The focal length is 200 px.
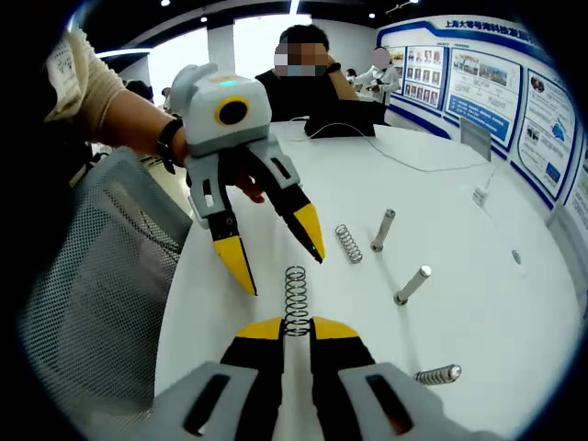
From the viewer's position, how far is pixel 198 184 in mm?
143

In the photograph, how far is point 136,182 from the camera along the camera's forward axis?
187mm

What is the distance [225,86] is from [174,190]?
214.0 cm

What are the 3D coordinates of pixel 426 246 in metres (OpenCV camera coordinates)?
(0.181, 0.027, 0.227)

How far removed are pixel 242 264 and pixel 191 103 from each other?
0.415 feet

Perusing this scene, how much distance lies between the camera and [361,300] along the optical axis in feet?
0.594

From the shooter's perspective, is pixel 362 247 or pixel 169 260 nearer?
pixel 362 247

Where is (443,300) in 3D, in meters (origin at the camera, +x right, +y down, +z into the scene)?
(0.171, 0.087, 0.168)

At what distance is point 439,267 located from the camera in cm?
20.1

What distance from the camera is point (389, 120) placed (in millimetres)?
3306

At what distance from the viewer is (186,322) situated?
0.160 meters

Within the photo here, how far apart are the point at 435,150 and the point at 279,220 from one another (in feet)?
2.072

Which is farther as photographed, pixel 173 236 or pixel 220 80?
pixel 173 236

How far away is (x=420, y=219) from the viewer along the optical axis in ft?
0.877

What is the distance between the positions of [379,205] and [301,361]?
9.84 inches

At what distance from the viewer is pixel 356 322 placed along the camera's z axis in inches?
6.49

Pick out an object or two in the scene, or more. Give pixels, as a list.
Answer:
- spring [295, 292]

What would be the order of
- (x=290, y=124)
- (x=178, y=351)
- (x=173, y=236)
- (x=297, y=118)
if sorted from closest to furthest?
1. (x=178, y=351)
2. (x=173, y=236)
3. (x=290, y=124)
4. (x=297, y=118)
